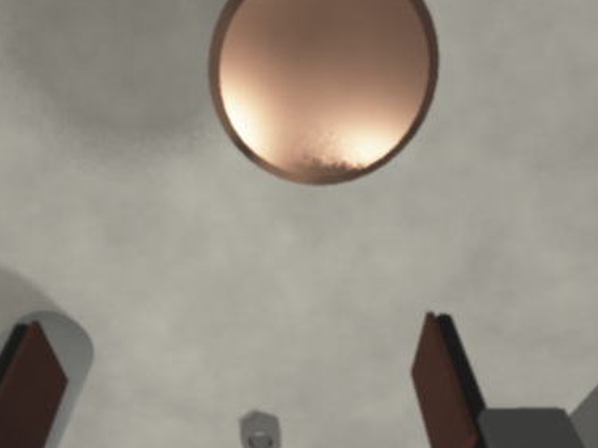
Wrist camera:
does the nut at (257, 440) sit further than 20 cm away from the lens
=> yes
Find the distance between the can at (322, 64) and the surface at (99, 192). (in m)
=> ~0.19 m
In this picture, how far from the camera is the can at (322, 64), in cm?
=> ~13 cm
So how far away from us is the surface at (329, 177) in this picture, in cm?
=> ~15 cm
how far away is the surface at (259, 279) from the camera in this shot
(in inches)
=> ~12 in
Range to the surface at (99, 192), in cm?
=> ~27 cm
